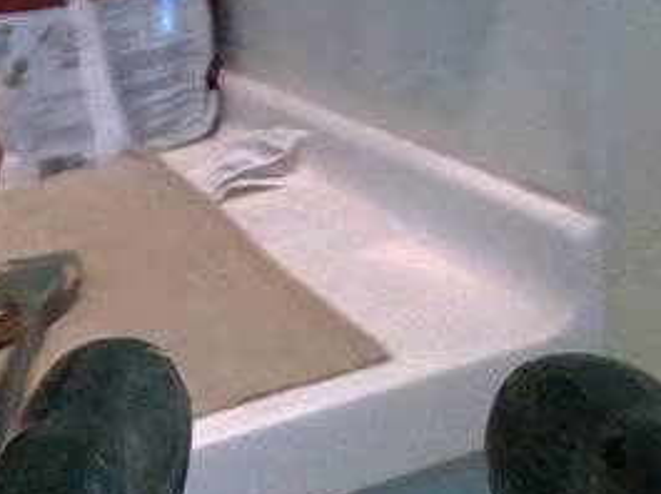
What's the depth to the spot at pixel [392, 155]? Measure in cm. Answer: It's roughly 45.8 cm from the lens.
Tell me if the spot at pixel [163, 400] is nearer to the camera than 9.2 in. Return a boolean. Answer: true
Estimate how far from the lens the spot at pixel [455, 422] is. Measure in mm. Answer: Estimated at 322 mm.
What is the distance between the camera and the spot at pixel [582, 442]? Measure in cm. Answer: It's 8.4 cm away.
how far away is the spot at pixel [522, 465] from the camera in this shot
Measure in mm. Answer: Around 96 mm.
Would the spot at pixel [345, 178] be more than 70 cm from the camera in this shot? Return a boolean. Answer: false
